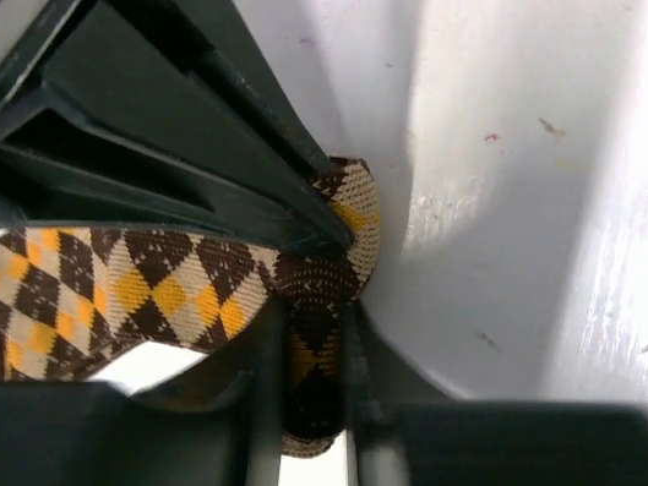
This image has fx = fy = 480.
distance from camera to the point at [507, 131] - 0.123 metres
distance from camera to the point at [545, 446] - 0.032 metres
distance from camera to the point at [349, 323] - 0.114 metres
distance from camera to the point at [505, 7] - 0.119 metres
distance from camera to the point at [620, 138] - 0.110 metres
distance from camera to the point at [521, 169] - 0.122 metres
